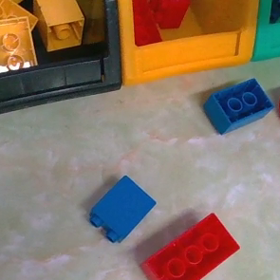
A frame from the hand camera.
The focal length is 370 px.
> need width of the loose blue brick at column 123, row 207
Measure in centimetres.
It measures about 4.1 centimetres.
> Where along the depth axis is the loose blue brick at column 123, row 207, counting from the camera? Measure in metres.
It's about 0.271 metres away.
